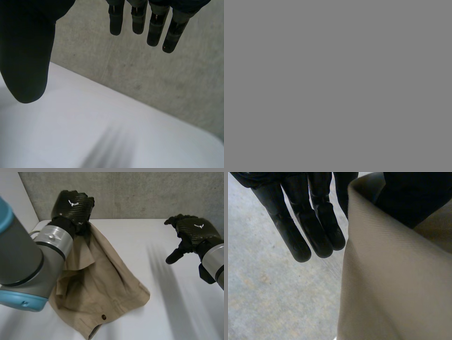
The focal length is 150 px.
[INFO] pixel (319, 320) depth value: 65 centimeters.
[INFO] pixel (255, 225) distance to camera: 63 centimeters.
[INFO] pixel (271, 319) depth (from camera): 60 centimeters.
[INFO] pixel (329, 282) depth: 68 centimeters.
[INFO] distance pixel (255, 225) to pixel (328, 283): 41 centimeters.
